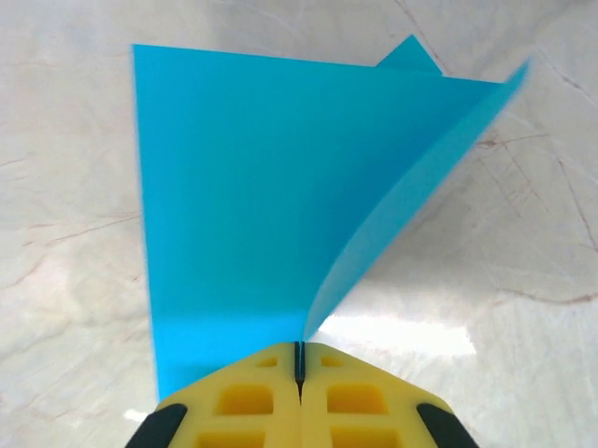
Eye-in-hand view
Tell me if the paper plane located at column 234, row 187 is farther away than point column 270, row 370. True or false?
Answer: True
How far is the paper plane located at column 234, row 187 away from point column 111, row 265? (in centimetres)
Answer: Roughly 6.2 cm in a straight line.
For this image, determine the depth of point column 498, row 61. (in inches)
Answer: Its depth is about 3.8 in.
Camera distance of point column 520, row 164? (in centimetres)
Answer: About 10.2 cm from the camera.
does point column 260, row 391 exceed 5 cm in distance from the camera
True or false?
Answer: True
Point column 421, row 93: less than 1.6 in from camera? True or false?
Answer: False
